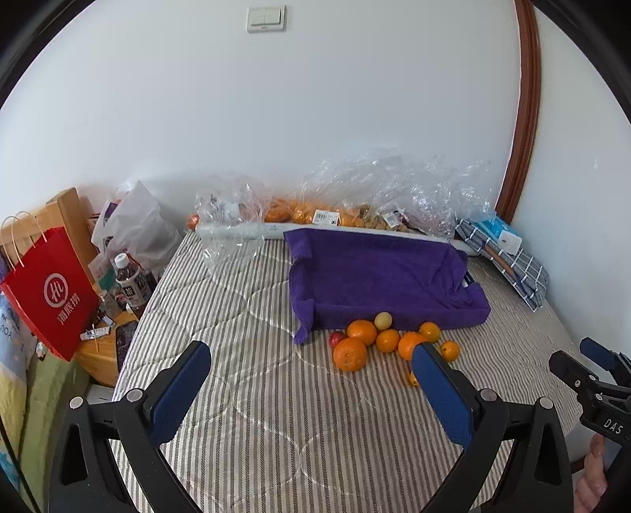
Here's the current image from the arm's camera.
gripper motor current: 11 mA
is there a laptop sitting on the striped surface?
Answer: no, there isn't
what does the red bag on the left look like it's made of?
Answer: paper
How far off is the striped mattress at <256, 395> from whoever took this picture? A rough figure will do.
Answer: About 255 millimetres.
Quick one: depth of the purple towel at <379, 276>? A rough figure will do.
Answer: About 431 millimetres.
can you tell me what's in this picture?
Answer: a striped, quilted surface with a purple cloth and some citrus fruit on it, clear plastic bags of fruit by the wall, a red paper bag to the left, and dark robot grippers in front.
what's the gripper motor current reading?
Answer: the gripper motor current is 11 mA.
